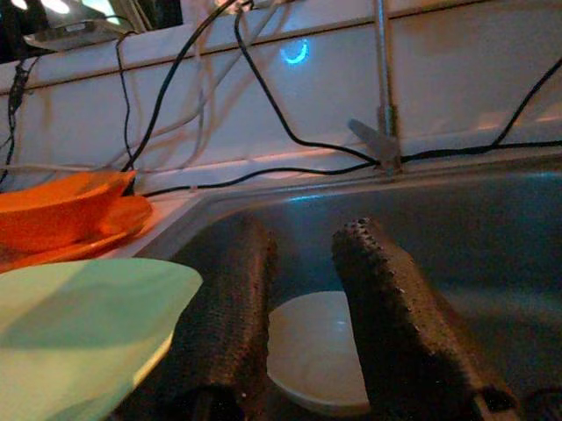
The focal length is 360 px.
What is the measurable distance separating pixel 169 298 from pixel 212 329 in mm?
184

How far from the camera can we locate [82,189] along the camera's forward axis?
47.0cm

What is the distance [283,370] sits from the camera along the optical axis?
36.2cm

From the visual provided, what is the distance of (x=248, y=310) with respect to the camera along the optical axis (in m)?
0.065

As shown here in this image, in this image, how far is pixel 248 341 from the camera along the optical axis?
0.060 metres

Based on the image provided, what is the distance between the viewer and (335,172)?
1.668 feet

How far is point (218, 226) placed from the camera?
0.420 m

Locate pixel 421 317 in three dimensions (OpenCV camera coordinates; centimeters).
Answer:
(2.5, 2.0, 6.2)

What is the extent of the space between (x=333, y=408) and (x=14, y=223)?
1.112 feet

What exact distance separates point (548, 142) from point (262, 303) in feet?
1.796

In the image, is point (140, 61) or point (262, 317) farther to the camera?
point (140, 61)

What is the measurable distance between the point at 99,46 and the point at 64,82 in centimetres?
9.6

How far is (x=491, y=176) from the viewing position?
40.8cm

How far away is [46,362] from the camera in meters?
0.207

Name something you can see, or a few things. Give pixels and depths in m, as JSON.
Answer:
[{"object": "white dish", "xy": [316, 352], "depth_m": 0.375}]

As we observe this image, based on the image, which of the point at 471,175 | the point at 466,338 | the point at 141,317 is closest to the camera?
the point at 466,338

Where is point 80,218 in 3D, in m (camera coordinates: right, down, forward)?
(-0.211, 0.013, 0.369)

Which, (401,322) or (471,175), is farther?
(471,175)
